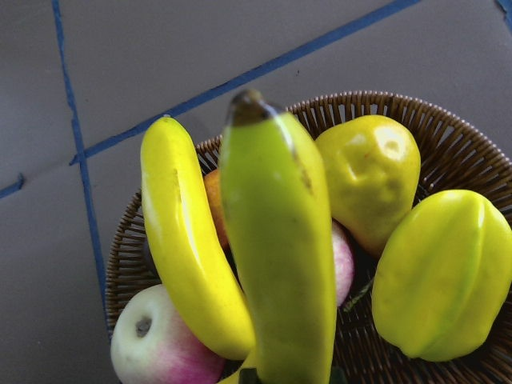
| length (the banana @ column 198, row 278) | 6.4 in |
| the banana @ column 198, row 278 width, estimated | 1.5 in |
| the banana @ column 198, row 278 distance from viewpoint | 8.1 in |
